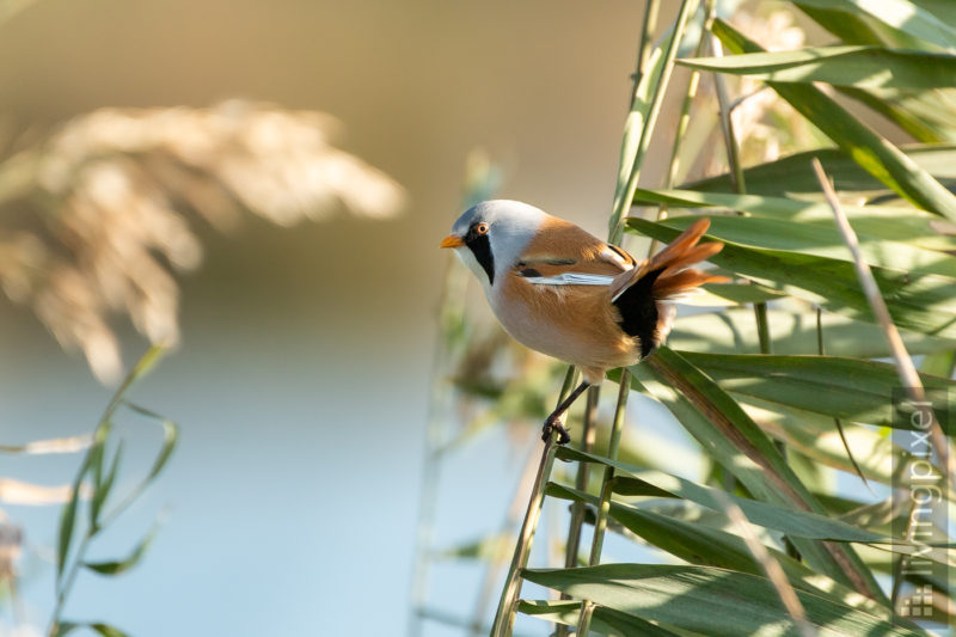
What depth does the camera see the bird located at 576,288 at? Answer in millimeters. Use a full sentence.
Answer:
In camera coordinates, the bird located at 576,288 has a depth of 576 mm.
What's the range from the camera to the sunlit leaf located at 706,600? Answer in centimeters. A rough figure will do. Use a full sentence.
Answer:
Measured from the camera, the sunlit leaf located at 706,600 is 47 cm away.
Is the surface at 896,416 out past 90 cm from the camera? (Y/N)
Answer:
N.
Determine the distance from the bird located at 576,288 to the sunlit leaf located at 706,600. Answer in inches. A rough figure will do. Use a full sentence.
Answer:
As the crow flies, the bird located at 576,288 to the sunlit leaf located at 706,600 is 6 in.
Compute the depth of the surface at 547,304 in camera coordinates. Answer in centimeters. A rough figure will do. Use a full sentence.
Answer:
The surface at 547,304 is at a depth of 58 cm.
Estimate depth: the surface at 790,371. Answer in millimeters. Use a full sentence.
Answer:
The camera sees the surface at 790,371 at a depth of 550 mm.
